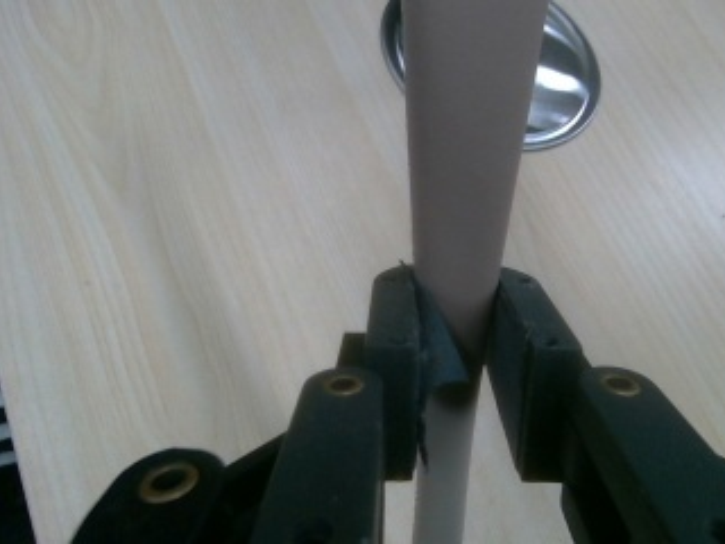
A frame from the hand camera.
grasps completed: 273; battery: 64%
**Question:** Quick one: depth of point <465, 284>? Roughly is fine.
**Answer:** Approximately 9 centimeters.

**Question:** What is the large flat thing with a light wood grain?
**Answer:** It looks like a tabletop.

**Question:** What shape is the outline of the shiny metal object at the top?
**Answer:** It looks round, though part of it is hidden.

**Question:** Let me know the depth of point <152, 289>. Roughly is fine.
**Answer:** The depth is 23 centimeters.

**Question:** Can you tell if point <705, 320> is closer to the camera than the pale handle at <465, 159>? (yes/no)
**Answer:** No.

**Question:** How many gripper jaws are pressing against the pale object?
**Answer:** Two gripper jaws are pressing against it.

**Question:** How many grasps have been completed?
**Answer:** 273 grasps

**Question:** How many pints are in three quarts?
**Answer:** Six pints

